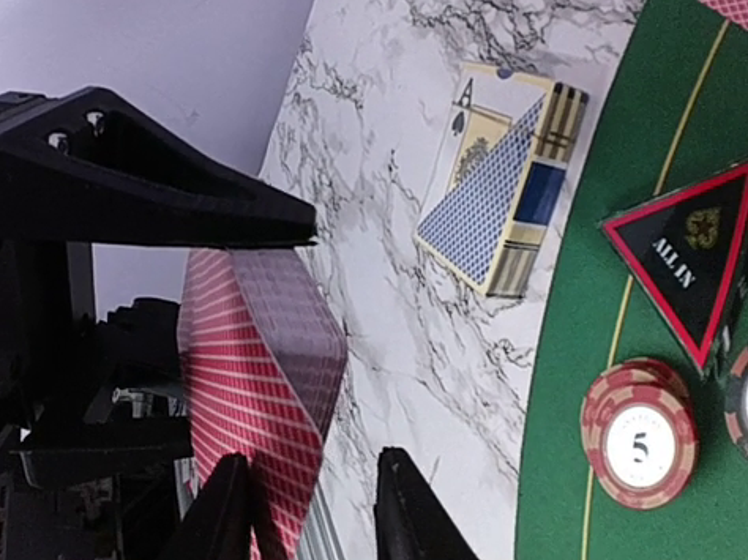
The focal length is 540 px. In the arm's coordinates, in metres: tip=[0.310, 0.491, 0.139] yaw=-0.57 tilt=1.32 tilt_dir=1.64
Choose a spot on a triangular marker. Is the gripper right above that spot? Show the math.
Triangular marker: at (685, 243)
Going straight down, the gripper lands at: (314, 476)
Error right in the picture ≈ 0.025 m
Error up in the picture ≈ 0.052 m
Picture right, in the arm's axes = (cos(yaw), sin(yaw)) = (cos(-0.57), sin(-0.57)) = (0.842, -0.540)
Picture up, in the arm's axes = (-sin(yaw), cos(yaw)) = (0.540, 0.842)
Move = error right × picture right + error up × picture up = 0.025 × (0.842, -0.540) + 0.052 × (0.540, 0.842) = (0.049, 0.030) m
Target = tip + move = (0.310, 0.491) + (0.049, 0.030) = (0.359, 0.521) m
Length of the move = √(0.049² + 0.030²) = 0.057 m
Lined up (within 0.02 m)? 0.057 ≥ 0.02, so no
